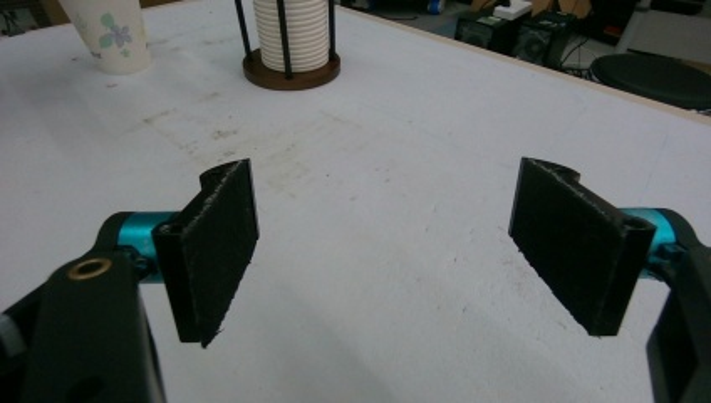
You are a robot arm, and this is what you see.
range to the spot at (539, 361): 6.8 inches
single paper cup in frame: yes
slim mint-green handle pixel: not in this picture
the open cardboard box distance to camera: not found
